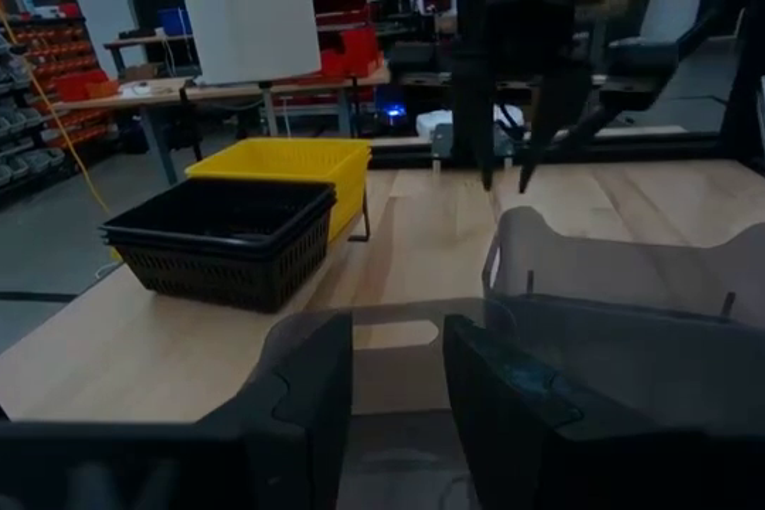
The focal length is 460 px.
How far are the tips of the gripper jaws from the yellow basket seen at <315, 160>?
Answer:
41.5 centimetres
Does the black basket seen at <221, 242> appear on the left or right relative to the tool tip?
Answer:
Left
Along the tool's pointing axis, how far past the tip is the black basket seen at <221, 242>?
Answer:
19.8 centimetres
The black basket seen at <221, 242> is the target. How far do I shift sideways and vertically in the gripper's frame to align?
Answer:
Left 10.8 centimetres, down 4.0 centimetres
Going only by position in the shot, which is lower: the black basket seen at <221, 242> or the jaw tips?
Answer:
The jaw tips
